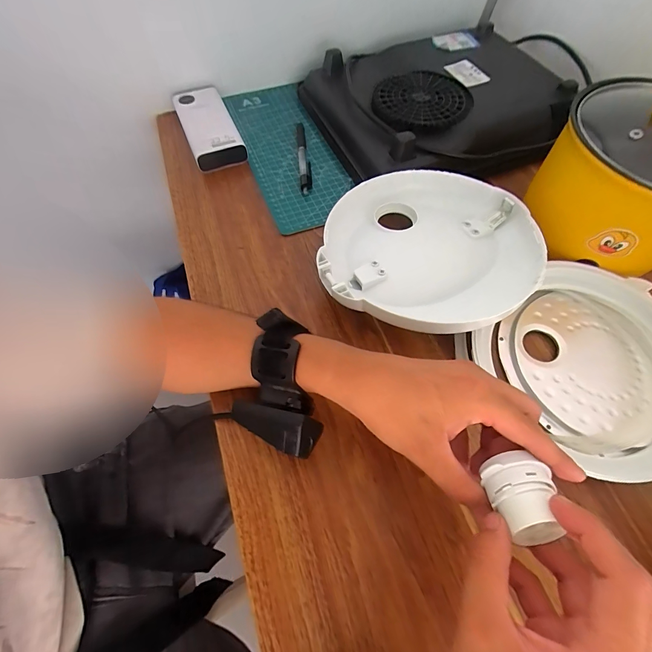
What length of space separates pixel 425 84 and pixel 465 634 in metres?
0.549

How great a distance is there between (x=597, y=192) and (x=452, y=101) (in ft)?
0.683

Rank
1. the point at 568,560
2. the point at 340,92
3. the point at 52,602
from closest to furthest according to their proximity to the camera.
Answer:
1. the point at 568,560
2. the point at 52,602
3. the point at 340,92

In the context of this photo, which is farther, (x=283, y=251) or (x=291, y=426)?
(x=283, y=251)

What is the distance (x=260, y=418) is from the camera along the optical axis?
0.261 m

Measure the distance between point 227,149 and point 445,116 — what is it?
0.276 metres

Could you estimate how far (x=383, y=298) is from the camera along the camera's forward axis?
0.329 meters

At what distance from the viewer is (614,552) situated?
15.7cm

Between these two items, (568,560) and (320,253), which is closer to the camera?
(568,560)

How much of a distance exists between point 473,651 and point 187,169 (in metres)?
0.536

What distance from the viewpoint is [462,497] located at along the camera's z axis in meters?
0.214

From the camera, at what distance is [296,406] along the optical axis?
25.8 centimetres

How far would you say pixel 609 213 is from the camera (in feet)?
1.160

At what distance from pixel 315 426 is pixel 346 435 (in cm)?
5.5

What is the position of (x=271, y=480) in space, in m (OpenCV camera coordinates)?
(-0.044, 0.126, 0.282)

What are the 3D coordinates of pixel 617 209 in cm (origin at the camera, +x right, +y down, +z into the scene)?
(29.3, -11.7, 34.7)

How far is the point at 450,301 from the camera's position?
0.329 m

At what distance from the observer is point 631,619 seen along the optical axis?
14.3 centimetres

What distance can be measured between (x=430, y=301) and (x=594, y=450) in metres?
0.182

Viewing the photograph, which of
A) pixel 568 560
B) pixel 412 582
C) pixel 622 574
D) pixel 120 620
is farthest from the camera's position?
pixel 120 620

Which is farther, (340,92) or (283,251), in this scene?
(340,92)

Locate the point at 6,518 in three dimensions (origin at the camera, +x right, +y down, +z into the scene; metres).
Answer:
(-0.232, 0.140, 0.251)

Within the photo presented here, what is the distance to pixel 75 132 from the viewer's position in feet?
2.093
